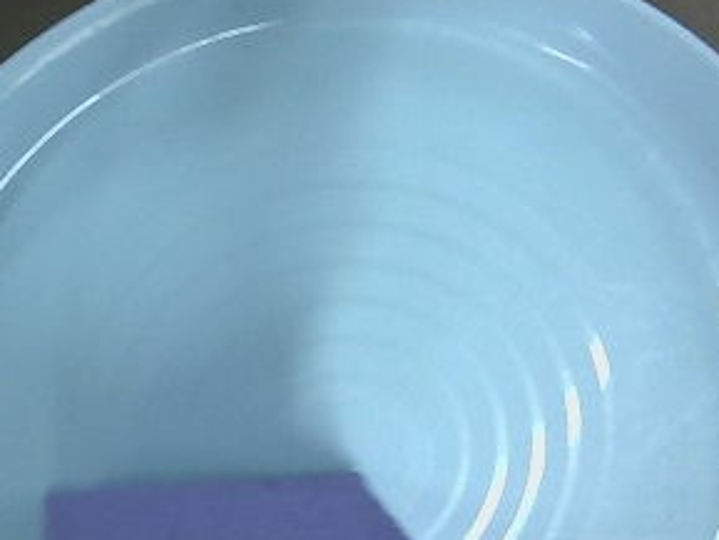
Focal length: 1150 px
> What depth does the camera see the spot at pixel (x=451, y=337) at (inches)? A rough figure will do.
8 inches
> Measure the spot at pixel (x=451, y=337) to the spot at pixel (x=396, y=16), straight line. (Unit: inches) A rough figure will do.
2 inches
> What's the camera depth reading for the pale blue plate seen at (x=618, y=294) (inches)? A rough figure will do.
9 inches
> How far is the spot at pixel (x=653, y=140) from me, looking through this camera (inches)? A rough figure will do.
8 inches
